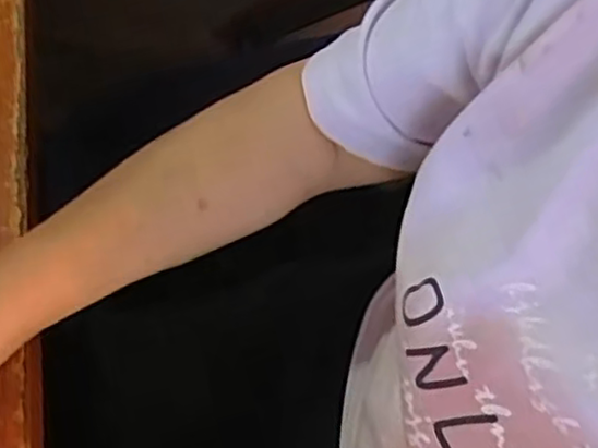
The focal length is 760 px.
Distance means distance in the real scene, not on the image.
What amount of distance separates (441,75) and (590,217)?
0.341ft

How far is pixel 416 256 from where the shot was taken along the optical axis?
12.35 inches

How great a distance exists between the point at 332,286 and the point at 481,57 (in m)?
0.261

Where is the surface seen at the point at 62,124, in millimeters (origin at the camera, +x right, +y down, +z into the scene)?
(-301, -127, 932)

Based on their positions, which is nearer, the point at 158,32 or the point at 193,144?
the point at 193,144

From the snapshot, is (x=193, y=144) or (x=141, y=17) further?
(x=141, y=17)

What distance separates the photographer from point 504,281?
0.893 feet

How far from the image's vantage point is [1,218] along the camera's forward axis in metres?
0.431

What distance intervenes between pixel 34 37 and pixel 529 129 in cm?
67.1

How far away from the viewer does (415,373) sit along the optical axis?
0.999 ft

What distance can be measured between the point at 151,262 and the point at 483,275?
17.3 centimetres

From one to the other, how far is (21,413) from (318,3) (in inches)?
30.25

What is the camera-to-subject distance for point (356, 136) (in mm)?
382

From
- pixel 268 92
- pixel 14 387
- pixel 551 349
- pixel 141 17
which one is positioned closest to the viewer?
pixel 551 349

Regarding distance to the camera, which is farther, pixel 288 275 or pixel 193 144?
pixel 288 275

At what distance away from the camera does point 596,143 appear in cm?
24.9

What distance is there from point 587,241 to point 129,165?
0.233 metres

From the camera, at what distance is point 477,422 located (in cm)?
28.2

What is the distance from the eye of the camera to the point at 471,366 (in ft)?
0.932

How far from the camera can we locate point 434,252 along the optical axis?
12.01 inches

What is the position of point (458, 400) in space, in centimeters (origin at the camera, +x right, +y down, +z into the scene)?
(5.7, 6.4, 28.8)

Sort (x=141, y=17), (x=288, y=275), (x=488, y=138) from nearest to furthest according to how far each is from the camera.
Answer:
1. (x=488, y=138)
2. (x=288, y=275)
3. (x=141, y=17)

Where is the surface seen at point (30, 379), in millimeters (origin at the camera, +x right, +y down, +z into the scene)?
(-136, 79, 370)
